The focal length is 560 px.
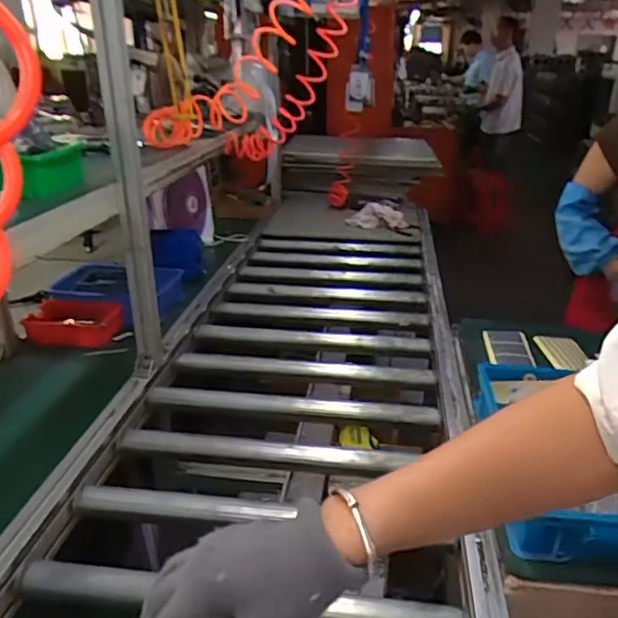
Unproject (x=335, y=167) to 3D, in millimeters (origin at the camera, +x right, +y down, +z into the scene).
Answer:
(112, -607, 2420)

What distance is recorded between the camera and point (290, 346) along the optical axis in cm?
140.4

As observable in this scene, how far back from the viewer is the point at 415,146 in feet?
8.551

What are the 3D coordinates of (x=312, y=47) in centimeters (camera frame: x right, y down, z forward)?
(0.9, -63.0, 135.7)

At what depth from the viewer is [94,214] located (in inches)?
39.08

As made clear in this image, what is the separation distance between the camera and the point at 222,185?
88.53 inches

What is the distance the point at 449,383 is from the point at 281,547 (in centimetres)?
89.5

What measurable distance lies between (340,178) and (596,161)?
4.013 ft

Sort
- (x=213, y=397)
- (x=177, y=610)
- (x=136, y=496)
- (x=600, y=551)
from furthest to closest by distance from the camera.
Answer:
(x=213, y=397) > (x=136, y=496) > (x=600, y=551) > (x=177, y=610)

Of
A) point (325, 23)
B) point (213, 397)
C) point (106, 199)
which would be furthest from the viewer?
point (325, 23)

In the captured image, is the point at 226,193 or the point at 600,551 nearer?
the point at 600,551

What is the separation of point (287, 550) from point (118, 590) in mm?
510

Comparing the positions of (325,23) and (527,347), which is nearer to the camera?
(527,347)

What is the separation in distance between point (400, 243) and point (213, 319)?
2.827ft

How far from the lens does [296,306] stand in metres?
1.535

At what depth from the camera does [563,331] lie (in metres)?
1.304

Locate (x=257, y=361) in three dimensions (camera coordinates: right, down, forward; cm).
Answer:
(-11.7, 11.9, 127.1)

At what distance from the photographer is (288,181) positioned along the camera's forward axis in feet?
7.994

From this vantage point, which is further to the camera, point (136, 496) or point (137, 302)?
point (137, 302)

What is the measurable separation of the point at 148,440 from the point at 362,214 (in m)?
1.395

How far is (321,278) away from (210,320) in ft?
1.387

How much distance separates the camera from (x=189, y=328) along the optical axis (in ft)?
4.699

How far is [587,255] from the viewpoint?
1.401m
